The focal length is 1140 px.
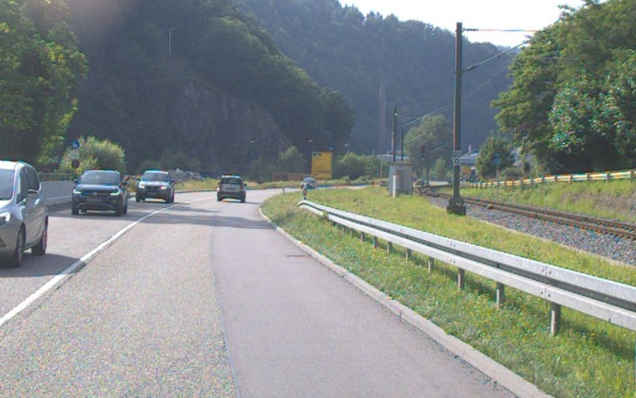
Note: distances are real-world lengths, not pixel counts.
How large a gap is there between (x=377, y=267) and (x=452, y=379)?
342 inches

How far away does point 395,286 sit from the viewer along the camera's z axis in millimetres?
14785

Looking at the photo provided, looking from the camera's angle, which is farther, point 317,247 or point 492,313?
point 317,247

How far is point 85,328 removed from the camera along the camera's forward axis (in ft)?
38.1

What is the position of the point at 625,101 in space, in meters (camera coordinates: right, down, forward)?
(16.93, -5.12, 64.07)

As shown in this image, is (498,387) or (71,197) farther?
(71,197)

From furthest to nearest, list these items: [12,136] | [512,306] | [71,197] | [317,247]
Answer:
[12,136]
[71,197]
[317,247]
[512,306]

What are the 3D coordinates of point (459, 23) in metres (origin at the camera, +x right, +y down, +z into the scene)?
(5.95, -7.05, 48.60)

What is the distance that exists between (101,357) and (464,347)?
3.17 metres

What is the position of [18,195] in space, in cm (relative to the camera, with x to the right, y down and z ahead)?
(-514, -6, 1936)

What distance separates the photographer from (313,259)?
2137 cm

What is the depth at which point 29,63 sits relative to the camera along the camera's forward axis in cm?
6756

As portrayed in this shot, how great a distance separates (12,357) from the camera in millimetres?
9591

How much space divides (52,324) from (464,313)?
14.0ft

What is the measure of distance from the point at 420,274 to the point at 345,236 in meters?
10.2

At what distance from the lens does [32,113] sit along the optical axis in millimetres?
63430

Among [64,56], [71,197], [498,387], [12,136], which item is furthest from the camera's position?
[12,136]

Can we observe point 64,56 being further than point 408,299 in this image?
Yes

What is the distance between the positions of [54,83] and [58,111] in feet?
5.21

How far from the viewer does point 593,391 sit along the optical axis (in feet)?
25.3

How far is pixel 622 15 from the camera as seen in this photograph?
71.0m

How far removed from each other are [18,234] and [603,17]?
60.0 m

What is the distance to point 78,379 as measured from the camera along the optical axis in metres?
8.64
